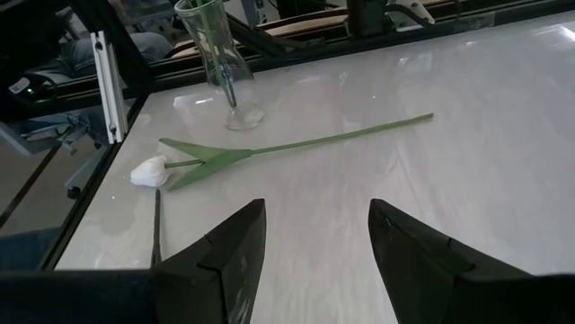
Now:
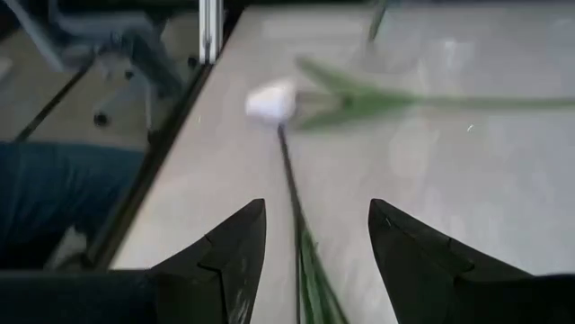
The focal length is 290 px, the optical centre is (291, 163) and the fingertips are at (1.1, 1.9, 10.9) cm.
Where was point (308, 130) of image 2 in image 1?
[179, 188]
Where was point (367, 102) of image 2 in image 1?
[220, 159]
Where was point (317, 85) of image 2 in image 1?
[186, 153]
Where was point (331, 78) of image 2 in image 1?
[192, 147]
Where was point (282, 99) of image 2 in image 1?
[153, 170]
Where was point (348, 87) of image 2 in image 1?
[202, 152]
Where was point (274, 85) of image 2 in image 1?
[146, 161]
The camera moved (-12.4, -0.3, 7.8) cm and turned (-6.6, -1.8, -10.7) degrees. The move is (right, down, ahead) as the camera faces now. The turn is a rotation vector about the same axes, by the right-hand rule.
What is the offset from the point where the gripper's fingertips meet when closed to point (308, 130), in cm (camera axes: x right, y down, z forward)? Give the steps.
Match in image 1: (179, 188)
Lens distortion: small
Corrected for the turn = (179, 188) rotated by (6.6, 1.8, 10.7) degrees = (190, 134)
Shift in x = 190 − 308 = -118 px
Pixels from centre = 190 − 291 = -101 px
Depth = (focal length × move right − pixels from centre × move ahead) ÷ shift = (290 × (-12.4) − (-101) × 7.8) ÷ (-118) = (-3596 − (-787.8)) ÷ (-118) = -2808.2 ÷ (-118) = 23.8 cm
Right of the camera = (x − centre x) × depth ÷ focal length = (308 − 291) × 23.8 ÷ 290 = 1.4 cm
Down from the camera = (y − centre y) × depth ÷ focal length = (130 − 163) × 23.8 ÷ 290 = -2.7 cm
From the fingertips = (right, down, depth) − fingertips = (1.4, -2.7, 23.8) − (1.1, 1.9, 10.9) = (0.3, -4.6, 12.9) cm
Is that point where the fingertips would close? no
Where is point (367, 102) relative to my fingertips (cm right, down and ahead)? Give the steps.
Match in image 1: (220, 159)
Lens distortion: small
Corrected for the turn = (220, 159) rotated by (6.6, 1.8, 10.7) degrees = (234, 113)
Shift in x = 234 − 367 = -133 px
Pixels from centre = 234 − 291 = -57 px
Depth = (focal length × move right − pixels from centre × move ahead) ÷ shift = (290 × (-12.4) − (-57) × 7.8) ÷ (-133) = (-3596 − (-444.6)) ÷ (-133) = -3151.4 ÷ (-133) = 23.7 cm
Right of the camera = (x − centre x) × depth ÷ focal length = (367 − 291) × 23.7 ÷ 290 = 6.2 cm
Down from the camera = (y − centre y) × depth ÷ focal length = (102 − 163) × 23.7 ÷ 290 = -5.0 cm
From the fingertips = (right, down, depth) − fingertips = (6.2, -5.0, 23.7) − (1.1, 1.9, 10.9) = (5.1, -6.9, 12.8) cm
Is that point where the fingertips would close? no
